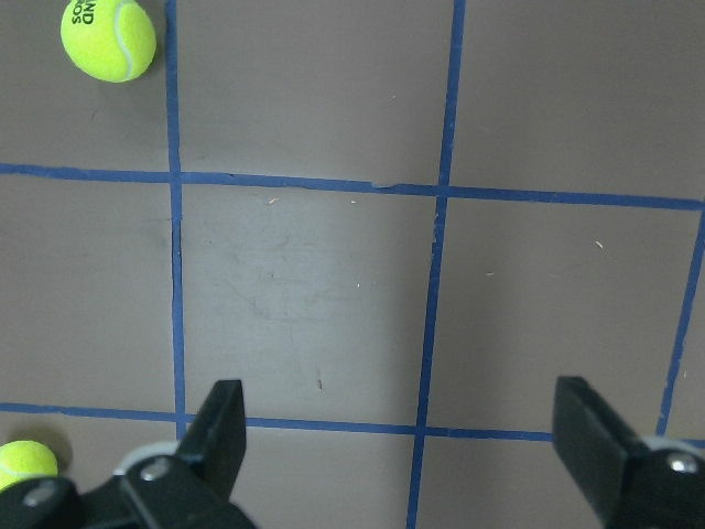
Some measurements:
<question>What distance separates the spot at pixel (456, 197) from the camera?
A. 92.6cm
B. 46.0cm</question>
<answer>B.</answer>
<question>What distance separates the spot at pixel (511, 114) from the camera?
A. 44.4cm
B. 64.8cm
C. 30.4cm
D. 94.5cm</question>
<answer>A.</answer>
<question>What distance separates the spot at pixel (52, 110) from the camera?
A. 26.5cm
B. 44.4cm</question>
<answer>B.</answer>
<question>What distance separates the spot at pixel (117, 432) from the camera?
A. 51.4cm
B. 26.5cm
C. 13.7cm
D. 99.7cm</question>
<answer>A.</answer>
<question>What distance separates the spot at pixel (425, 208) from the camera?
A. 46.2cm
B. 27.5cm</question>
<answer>A.</answer>
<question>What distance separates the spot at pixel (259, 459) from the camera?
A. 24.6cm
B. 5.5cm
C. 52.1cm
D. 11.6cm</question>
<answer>C.</answer>
